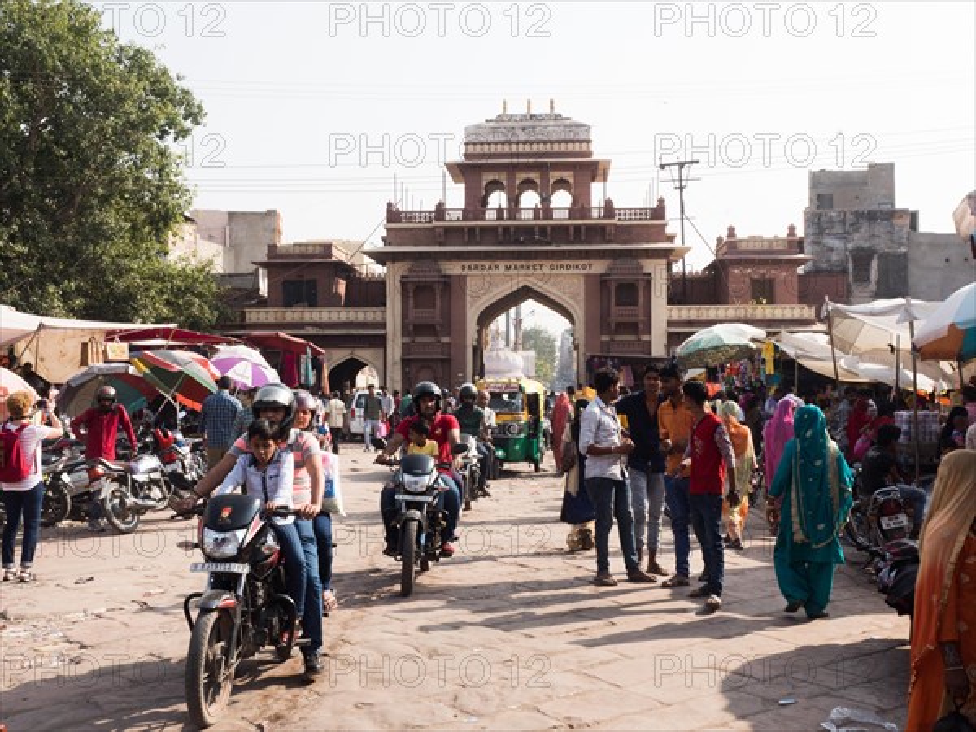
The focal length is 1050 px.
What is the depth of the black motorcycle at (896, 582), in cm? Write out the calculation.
Edges: (901, 538), (901, 615)
Actual span ≈ 38.6 cm
Span in pixels = 615 - 538 = 77 px
Depth = focal length * actual span / span in pixels = 1050 * 38.6 / 77 = 526.4 cm
